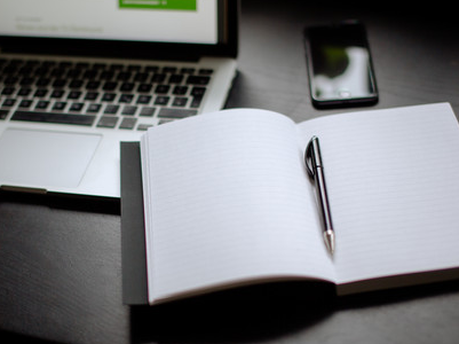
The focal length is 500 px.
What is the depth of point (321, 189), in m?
0.496
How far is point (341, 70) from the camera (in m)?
0.665
